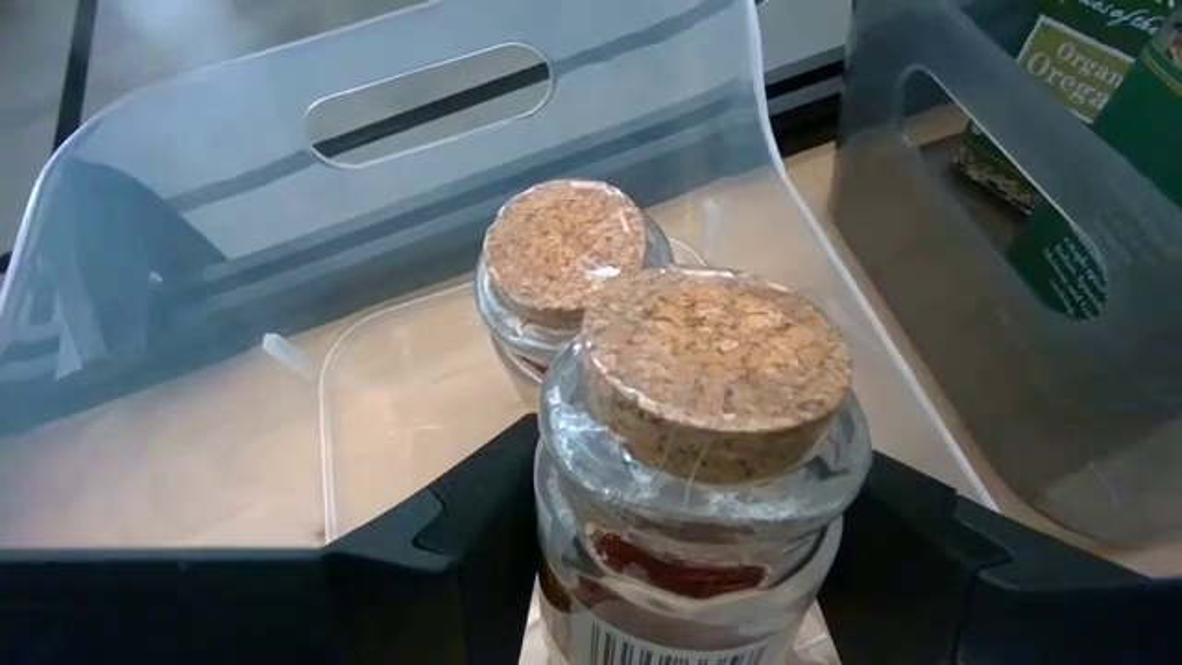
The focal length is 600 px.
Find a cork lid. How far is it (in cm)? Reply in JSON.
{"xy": [715, 359], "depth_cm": 6.7}
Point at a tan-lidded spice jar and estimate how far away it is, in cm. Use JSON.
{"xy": [704, 451], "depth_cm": 6.2}
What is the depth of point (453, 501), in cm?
7.1
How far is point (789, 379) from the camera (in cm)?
6.5
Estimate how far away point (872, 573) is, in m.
0.07
